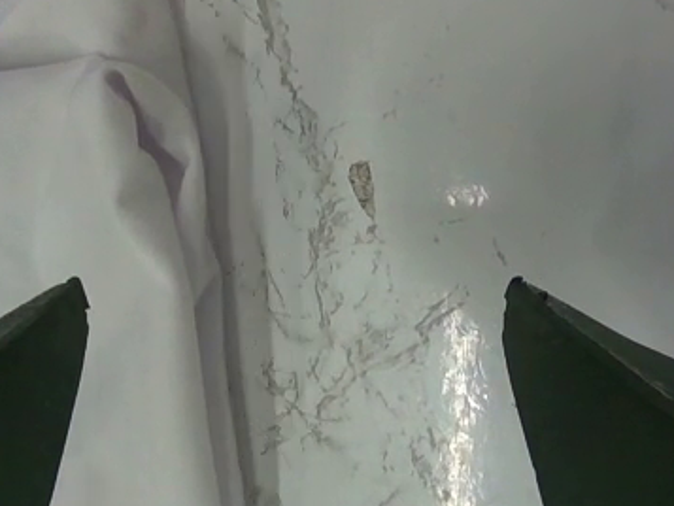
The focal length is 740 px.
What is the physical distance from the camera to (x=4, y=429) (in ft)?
0.356

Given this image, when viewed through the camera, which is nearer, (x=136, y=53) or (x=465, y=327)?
(x=465, y=327)

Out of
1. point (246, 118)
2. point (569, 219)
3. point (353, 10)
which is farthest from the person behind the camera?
point (246, 118)

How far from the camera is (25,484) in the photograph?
0.383ft

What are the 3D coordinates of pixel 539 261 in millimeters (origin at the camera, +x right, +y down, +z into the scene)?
(48, 2, 178)

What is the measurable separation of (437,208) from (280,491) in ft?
0.337

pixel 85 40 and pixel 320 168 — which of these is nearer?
pixel 320 168

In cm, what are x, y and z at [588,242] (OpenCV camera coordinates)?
(5.7, -0.3, 17.2)

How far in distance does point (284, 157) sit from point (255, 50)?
0.033 m

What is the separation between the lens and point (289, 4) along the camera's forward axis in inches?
7.99

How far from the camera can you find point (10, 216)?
0.761 feet

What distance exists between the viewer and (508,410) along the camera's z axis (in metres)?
0.188

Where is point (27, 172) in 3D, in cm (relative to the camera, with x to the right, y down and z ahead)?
(-9.7, -2.5, 22.5)

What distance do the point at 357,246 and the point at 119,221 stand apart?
0.070 metres

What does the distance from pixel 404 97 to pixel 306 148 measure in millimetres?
33

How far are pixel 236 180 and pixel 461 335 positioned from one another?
0.265ft

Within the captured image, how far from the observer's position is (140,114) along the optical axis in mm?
217

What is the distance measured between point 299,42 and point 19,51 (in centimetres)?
10.8

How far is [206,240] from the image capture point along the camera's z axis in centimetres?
22.4

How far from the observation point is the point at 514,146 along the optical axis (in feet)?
0.582

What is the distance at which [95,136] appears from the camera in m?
0.213

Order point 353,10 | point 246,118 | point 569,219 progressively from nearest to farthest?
point 569,219
point 353,10
point 246,118

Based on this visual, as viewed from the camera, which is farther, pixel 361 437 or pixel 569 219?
pixel 361 437
